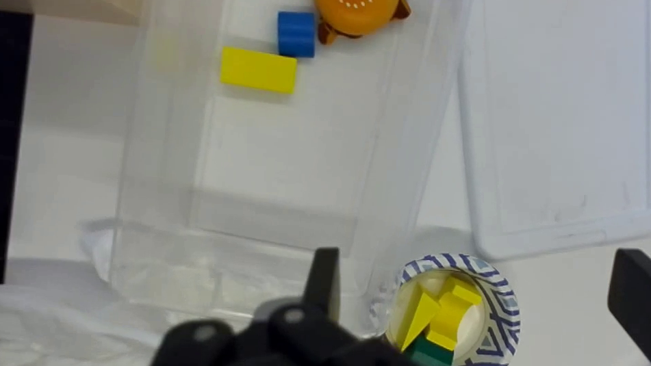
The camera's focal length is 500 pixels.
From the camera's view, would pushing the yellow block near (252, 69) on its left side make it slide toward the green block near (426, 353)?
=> yes
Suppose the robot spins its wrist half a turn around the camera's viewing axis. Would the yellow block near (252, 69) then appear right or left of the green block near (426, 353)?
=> right
